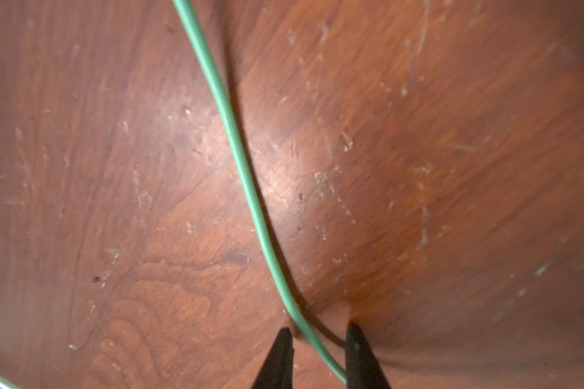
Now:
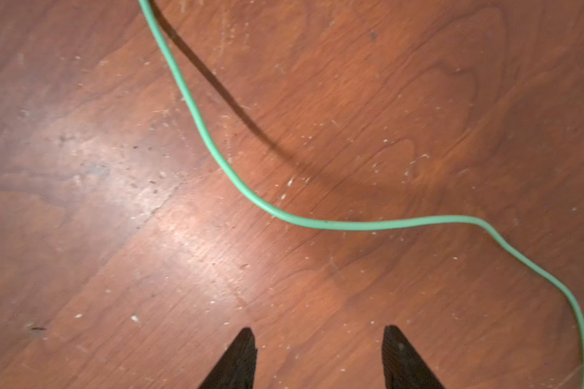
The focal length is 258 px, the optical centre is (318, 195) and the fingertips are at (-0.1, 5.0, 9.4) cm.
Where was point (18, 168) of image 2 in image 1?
[156, 257]
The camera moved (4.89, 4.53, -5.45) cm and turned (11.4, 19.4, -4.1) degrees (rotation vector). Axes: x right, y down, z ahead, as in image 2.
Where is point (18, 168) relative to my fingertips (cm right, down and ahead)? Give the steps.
Same point in image 1: (156, 257)
Lens distortion: small
Corrected for the turn = (156, 257) rotated by (-11.4, -19.4, 4.1) degrees = (-42, 330)
Disparity in y = 330 - 168 = 162 px
Pixels from centre = 330 - 195 = 135 px
Depth = (focal length * move down - pixels from centre * move ahead) / disparity = (258 * 4.53 - 135 * (-5.45)) / 162 = (1168.74 - (-735.75)) / 162 = 1904.49 / 162 = 11.8 cm
Right of the camera = (x - centre x) * depth / focal length = (18 - 318) * 11.8 / 258 = -13.7 cm
Down from the camera = (y - centre y) * depth / focal length = (168 - 195) * 11.8 / 258 = -1.2 cm
Offset = (right, down, depth) - fingertips = (-13.7, -1.2, 11.8) - (-0.1, 5.0, 9.4) = (-13.6, -6.2, 2.4) cm
If I closed now, would that point be between the fingertips? no
